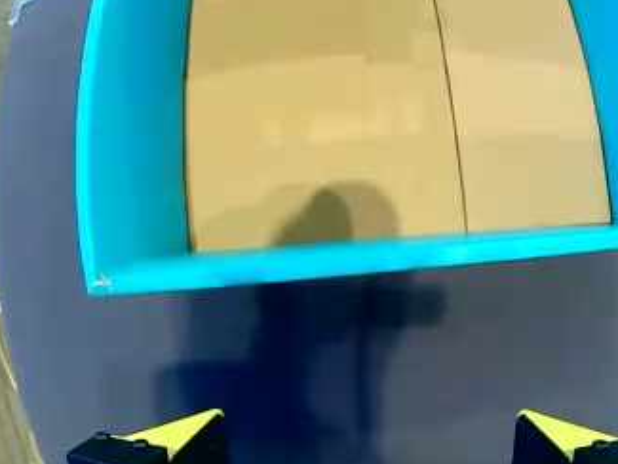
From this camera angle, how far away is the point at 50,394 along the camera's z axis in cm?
31.4

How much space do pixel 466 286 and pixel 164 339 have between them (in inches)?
9.69

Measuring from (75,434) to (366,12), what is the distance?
1.533 ft

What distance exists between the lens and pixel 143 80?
9.02 inches

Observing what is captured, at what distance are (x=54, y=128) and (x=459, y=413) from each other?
0.44m

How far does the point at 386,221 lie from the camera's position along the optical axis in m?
0.29

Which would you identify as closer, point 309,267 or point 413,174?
point 309,267

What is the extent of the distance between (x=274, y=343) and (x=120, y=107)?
0.658 ft

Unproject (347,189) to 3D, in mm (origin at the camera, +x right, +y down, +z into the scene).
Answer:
(28, -32, 297)

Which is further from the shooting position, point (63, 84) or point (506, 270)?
point (63, 84)

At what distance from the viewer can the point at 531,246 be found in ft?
0.51

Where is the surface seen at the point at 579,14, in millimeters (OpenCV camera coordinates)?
(245, -219, 280)

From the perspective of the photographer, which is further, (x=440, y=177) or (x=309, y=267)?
(x=440, y=177)

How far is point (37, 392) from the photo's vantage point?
31.5 centimetres

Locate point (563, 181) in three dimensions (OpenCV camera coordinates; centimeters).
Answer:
(21.0, -4.7, 28.7)

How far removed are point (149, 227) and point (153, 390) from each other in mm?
159

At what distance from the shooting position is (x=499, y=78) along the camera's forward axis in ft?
0.96

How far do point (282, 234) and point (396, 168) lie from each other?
9.9 cm

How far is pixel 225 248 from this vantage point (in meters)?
0.30

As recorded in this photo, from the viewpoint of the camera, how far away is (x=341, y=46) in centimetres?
30.0

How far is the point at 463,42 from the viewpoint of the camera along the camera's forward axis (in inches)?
11.57
